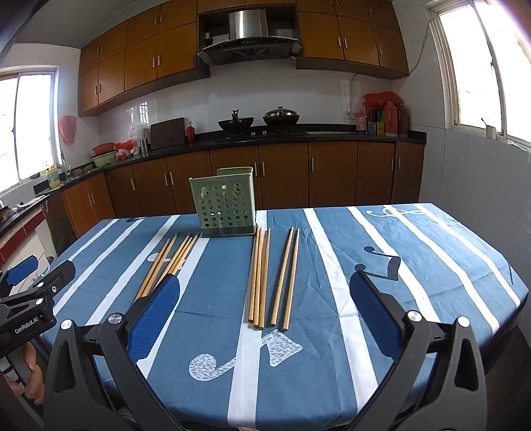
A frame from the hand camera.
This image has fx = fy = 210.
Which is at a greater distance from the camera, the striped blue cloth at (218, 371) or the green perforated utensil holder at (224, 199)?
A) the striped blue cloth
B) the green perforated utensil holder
B
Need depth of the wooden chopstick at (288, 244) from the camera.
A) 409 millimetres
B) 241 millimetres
A
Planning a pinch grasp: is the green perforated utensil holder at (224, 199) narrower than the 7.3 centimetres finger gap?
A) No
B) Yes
A
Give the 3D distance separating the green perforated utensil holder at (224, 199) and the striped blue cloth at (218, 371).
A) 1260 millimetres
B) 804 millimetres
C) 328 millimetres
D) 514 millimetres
C
